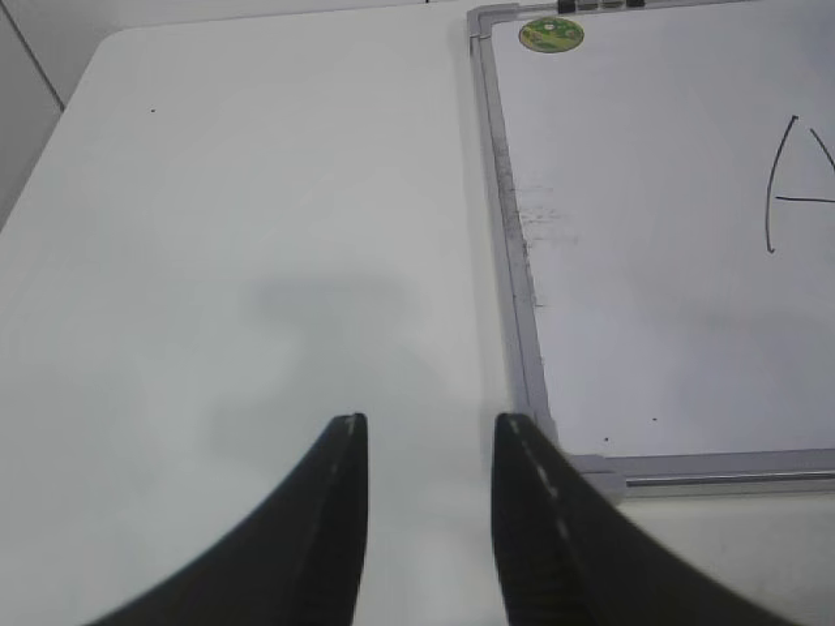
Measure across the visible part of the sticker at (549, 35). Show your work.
Actual span ≈ 5.4 cm
Edges: (519, 35), (583, 35)
Span in pixels = 583 − 519 = 64 px
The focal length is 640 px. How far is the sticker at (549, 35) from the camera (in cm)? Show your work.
Depth = focal length × actual span ÷ span in pixels = 640 × 5.4 ÷ 64 = 54.0 cm
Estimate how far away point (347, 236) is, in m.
0.442
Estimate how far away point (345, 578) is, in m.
0.094
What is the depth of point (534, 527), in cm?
8.7
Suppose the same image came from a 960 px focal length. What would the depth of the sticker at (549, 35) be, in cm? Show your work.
Depth = focal length × actual span ÷ span in pixels = 960 × 5.4 ÷ 64 = 81.0 cm
